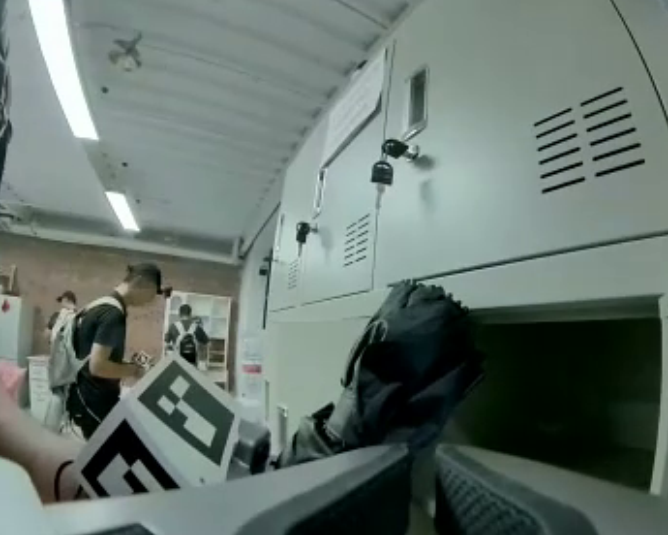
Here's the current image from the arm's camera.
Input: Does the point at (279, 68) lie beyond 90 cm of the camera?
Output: yes
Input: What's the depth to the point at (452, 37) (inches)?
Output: 10.9 in
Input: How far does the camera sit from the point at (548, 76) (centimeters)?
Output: 15.9 cm
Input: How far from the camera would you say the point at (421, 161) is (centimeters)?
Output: 28.8 cm
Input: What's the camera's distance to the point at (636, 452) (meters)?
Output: 0.243 m
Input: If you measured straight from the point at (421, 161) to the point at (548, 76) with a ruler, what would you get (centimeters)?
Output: 14.7 cm
